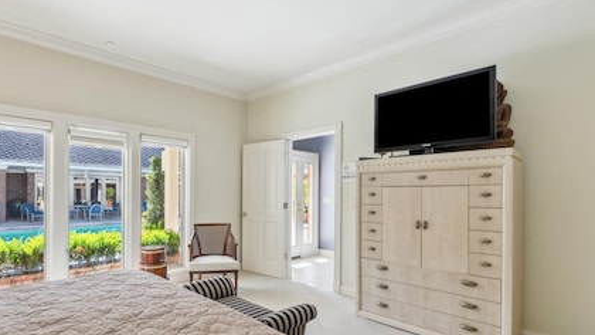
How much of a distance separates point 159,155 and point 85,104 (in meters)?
1.10

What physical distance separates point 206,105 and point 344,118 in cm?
203

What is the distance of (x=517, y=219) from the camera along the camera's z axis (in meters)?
2.88

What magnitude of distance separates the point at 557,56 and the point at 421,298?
226cm

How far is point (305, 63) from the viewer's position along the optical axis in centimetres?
436

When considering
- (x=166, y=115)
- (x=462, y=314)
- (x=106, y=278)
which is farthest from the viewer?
(x=166, y=115)

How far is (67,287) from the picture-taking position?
172 centimetres

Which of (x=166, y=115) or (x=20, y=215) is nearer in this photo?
(x=20, y=215)

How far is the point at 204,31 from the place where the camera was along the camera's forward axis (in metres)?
3.40

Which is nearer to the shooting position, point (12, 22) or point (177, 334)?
point (177, 334)

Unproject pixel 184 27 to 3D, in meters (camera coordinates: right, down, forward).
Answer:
(-1.18, -1.40, 3.28)

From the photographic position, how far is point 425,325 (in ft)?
9.65

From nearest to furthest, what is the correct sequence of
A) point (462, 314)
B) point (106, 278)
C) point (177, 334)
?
point (177, 334), point (106, 278), point (462, 314)

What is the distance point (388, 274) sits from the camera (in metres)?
3.20

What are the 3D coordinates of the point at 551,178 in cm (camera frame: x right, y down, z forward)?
(200, 11, 306)

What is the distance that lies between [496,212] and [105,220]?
395 centimetres

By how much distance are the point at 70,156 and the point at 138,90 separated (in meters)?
1.20

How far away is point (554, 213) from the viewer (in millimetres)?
3019

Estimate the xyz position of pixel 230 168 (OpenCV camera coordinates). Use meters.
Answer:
(-1.12, 0.02, 5.06)

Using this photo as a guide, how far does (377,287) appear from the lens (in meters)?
3.25

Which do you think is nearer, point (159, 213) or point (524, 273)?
point (524, 273)

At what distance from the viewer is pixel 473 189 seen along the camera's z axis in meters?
2.85

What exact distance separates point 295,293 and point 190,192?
1.98 meters
